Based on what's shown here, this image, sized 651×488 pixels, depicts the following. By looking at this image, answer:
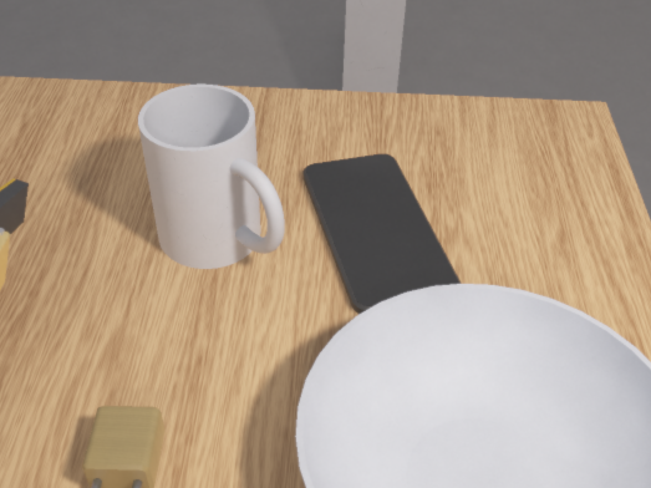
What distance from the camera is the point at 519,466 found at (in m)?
0.384

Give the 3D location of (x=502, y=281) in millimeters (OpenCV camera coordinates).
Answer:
(109, 24, 480)

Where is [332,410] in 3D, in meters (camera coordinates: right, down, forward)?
(0.004, 0.081, 0.378)

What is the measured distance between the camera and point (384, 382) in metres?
0.403

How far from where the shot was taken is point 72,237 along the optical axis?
50.1cm

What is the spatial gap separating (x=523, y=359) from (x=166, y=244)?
0.224 metres

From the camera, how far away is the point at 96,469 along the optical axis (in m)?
0.358

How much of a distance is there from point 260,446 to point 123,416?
0.070 meters

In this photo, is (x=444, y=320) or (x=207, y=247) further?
(x=207, y=247)

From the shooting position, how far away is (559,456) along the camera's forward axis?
1.272 ft

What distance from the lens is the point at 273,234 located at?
0.439m

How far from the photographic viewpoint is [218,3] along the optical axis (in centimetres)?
206.4

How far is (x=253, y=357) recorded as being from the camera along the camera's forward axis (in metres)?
0.434

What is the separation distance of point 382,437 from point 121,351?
0.155 m

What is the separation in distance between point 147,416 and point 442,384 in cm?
15.3
